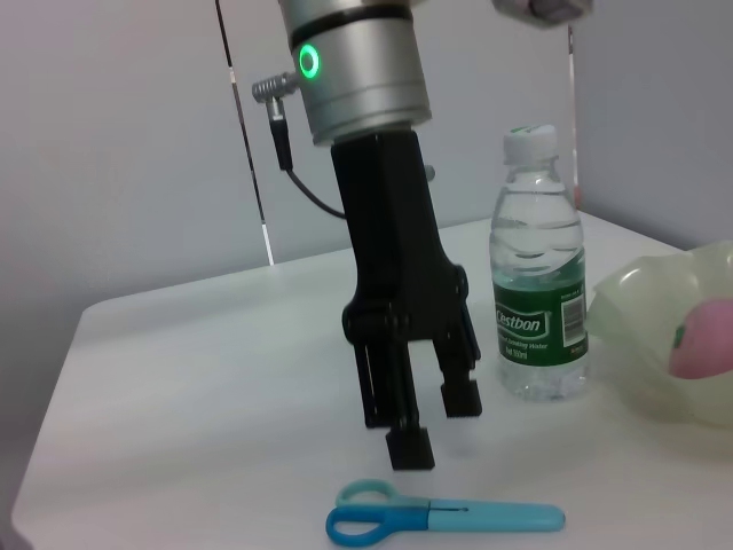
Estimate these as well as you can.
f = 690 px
Is the right half of the image free of the bottle at x=538, y=257? Answer in JSON.
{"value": "no"}
Counting the blue scissors and the bottle at x=538, y=257, how many lie further right in the image than the bottle at x=538, y=257: none or one? Answer in JSON.
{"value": "none"}
